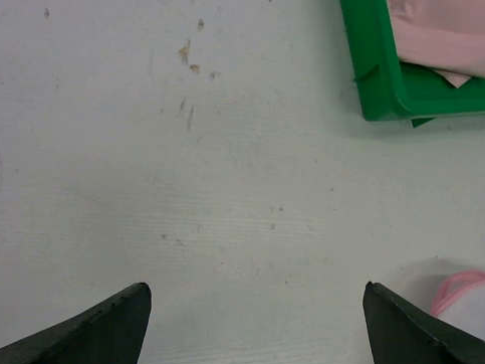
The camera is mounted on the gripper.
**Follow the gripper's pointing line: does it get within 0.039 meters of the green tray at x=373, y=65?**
nope

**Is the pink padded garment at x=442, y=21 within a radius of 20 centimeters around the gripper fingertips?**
nope

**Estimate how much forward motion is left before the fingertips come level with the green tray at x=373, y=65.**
0.23 meters

